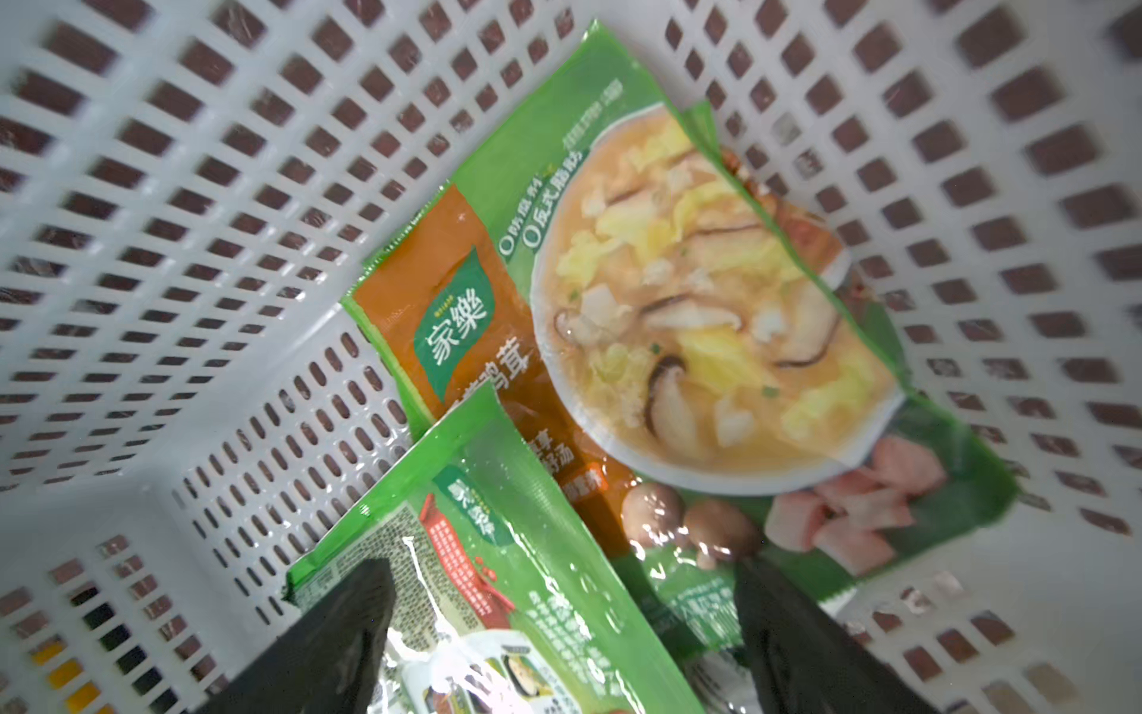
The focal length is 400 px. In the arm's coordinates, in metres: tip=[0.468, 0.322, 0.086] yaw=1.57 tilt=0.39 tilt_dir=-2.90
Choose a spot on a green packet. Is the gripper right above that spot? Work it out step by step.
Green packet: pixel (596, 278)
Going straight down, the gripper lands at: (568, 545)
Gap right in the picture ≈ 0.007 m
Gap up in the picture ≈ 0.068 m
Picture right, in the arm's axes = (cos(yaw), sin(yaw)) = (cos(1.57), sin(1.57)) = (0.001, 1.000)
Picture up, in the arm's axes = (-sin(yaw), cos(yaw)) = (-1.000, 0.001)
Move = gap right · picture right + gap up · picture up = 0.007 · (0.001, 1.000) + 0.068 · (-1.000, 0.001) = (-0.068, 0.007) m
Target = tip + move = (0.468, 0.322) + (-0.068, 0.007) = (0.400, 0.329) m
Distance to move = √((-0.068)² + 0.007²) = 0.068 m
Lined up (within 0.02 m)? 0.068 ≥ 0.02, so no
